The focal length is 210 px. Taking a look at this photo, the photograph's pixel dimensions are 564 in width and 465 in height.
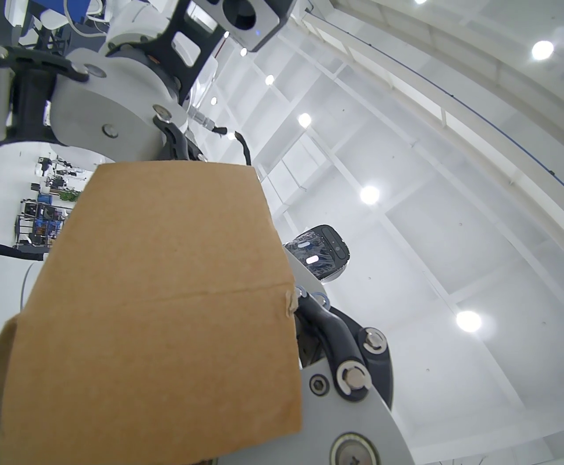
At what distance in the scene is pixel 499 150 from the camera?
3062mm

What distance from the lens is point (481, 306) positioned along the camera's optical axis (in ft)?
11.643

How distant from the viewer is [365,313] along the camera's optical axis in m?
4.628

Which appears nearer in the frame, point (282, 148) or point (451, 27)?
point (451, 27)

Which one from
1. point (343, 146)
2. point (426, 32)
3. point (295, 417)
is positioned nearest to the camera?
point (295, 417)

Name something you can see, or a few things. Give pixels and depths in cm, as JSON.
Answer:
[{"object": "brown corrugated-cardboard carton", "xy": [167, 286], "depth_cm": 6.2}]

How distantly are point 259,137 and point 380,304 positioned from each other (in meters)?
5.873

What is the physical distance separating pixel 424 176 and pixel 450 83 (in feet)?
5.659

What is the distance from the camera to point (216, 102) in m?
7.691

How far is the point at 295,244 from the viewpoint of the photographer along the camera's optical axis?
1.988 feet

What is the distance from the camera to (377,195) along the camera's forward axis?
4917mm

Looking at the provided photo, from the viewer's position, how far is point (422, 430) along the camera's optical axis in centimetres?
387.5

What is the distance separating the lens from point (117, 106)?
0.106 meters

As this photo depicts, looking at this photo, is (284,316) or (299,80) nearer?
(284,316)

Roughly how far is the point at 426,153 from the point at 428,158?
105 mm

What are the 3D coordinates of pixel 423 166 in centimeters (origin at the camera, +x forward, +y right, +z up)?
(441.1, 319.5, 153.9)

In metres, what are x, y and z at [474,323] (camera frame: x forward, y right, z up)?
(3.573, 3.621, -1.558)

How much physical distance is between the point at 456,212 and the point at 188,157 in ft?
17.163
